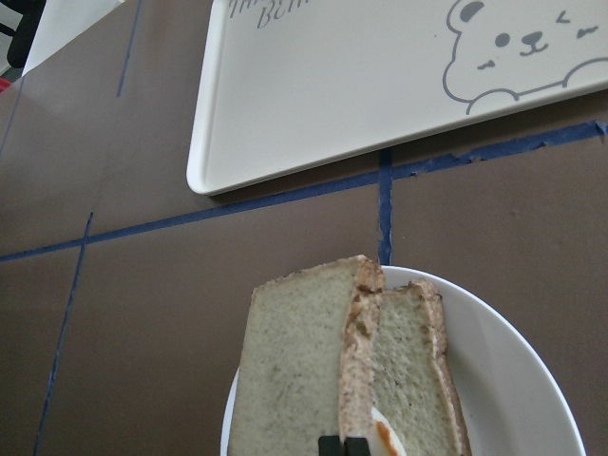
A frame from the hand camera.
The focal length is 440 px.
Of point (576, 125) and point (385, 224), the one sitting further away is point (385, 224).
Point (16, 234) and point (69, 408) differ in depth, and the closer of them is point (69, 408).
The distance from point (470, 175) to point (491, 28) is 10.5 centimeters.
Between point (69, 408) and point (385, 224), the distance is 38.6 centimeters.
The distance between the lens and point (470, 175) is 27.2 centimeters.
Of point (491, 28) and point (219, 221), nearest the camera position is point (491, 28).
